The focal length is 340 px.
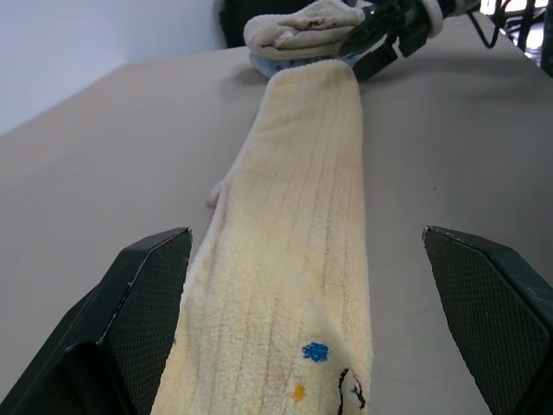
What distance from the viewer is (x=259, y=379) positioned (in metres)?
0.141

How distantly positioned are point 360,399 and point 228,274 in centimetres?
9.0

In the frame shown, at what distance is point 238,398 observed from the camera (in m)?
0.137

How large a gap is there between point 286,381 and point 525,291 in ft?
0.333

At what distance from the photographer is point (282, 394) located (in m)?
0.133

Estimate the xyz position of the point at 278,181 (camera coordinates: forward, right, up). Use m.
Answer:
(0.261, 0.001, 0.021)

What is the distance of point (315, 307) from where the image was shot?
0.166 m

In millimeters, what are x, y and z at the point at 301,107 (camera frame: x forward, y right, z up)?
(370, 26, 110)

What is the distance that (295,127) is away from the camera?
33.7cm

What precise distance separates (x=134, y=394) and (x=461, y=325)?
7.5cm

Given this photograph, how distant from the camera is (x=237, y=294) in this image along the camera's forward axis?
0.574 feet

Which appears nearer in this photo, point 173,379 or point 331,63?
point 173,379

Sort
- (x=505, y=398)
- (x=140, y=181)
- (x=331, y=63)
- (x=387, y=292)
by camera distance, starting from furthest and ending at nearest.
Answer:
(x=331, y=63) → (x=140, y=181) → (x=387, y=292) → (x=505, y=398)

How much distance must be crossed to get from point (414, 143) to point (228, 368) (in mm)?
241

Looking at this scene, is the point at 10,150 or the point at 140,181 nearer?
the point at 140,181

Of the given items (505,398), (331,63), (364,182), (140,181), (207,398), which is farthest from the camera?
(331,63)

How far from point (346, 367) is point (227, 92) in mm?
448

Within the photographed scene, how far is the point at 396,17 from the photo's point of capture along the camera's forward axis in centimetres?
36.8

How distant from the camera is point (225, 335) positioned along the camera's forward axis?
0.159 meters

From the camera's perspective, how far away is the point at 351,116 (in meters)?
0.344

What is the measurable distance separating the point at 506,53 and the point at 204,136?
0.391 metres

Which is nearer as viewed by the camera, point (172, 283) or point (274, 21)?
point (172, 283)

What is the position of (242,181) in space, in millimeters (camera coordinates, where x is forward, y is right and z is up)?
(263, -27, 21)
